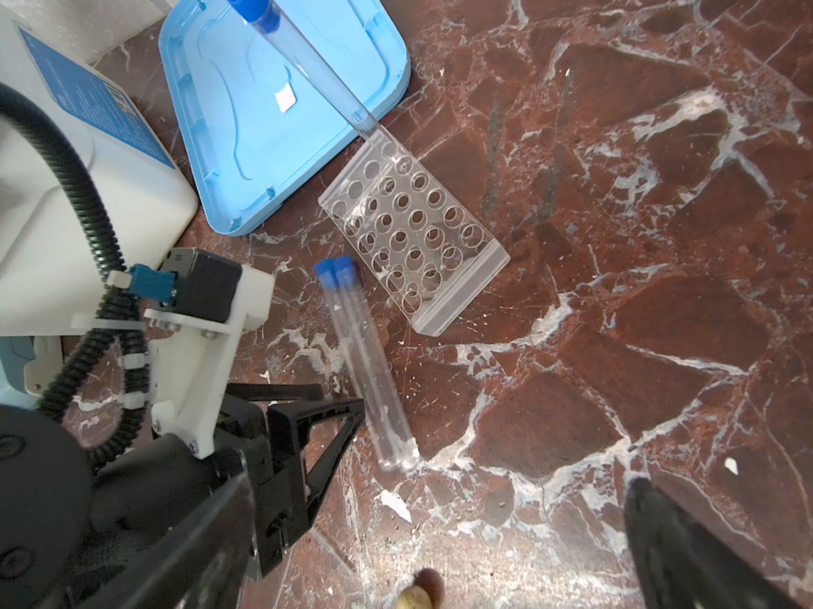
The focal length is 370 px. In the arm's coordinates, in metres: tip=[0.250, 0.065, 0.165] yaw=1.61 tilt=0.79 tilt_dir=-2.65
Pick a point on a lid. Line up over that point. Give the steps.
Lid: at (262, 129)
Spot straight below the gripper: (530, 421)
Error right in the image ≈ -0.248 m
Error up in the image ≈ 0.255 m
Image right, in the arm's axes = (cos(yaw), sin(yaw)) = (cos(1.61), sin(1.61)) = (-0.039, 0.999)
Image up, in the arm's axes = (-sin(yaw), cos(yaw)) = (-0.999, -0.039)
Move = error right × image right + error up × image up = -0.248 × (-0.039, 0.999) + 0.255 × (-0.999, -0.039) = (-0.245, -0.258) m
Goal = tip + move = (0.250, 0.065) + (-0.245, -0.258) = (0.005, -0.193) m
Distance to move = √((-0.245)² + (-0.258)²) = 0.356 m
Lined up already (within 0.02 m)? 0.356 ≥ 0.02, so no
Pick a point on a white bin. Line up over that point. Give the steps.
White bin: at (9, 275)
Spot straight below the gripper: (530, 421)
Error right in the image ≈ -0.398 m
Error up in the image ≈ 0.105 m
Image right, in the arm's axes = (cos(yaw), sin(yaw)) = (cos(1.61), sin(1.61)) = (-0.039, 0.999)
Image up, in the arm's axes = (-sin(yaw), cos(yaw)) = (-0.999, -0.039)
Move = error right × image right + error up × image up = -0.398 × (-0.039, 0.999) + 0.105 × (-0.999, -0.039) = (-0.089, -0.402) m
Goal = tip + move = (0.250, 0.065) + (-0.089, -0.402) = (0.161, -0.337) m
Distance to move = √((-0.089)² + (-0.402)²) = 0.412 m
Lined up already (within 0.02 m)? 0.412 ≥ 0.02, so no
